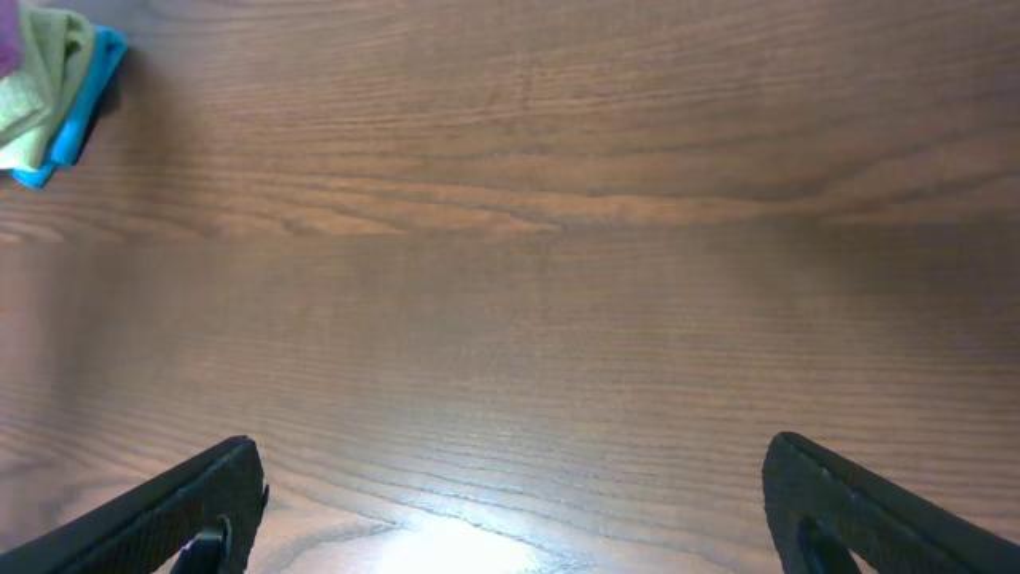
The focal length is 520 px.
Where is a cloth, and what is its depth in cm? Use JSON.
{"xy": [112, 47], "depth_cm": 48.5}
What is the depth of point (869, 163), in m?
0.268
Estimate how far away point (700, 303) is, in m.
0.278
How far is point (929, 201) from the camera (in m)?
0.255
